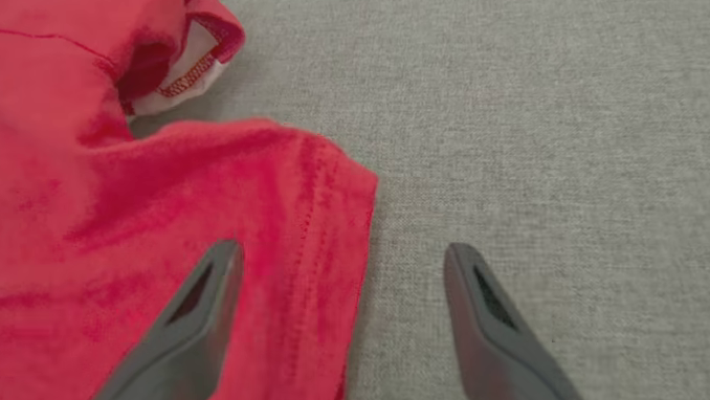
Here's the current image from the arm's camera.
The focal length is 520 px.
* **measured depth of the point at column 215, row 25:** 18 centimetres
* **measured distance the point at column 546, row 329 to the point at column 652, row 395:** 3 centimetres
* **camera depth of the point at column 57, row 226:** 14 centimetres
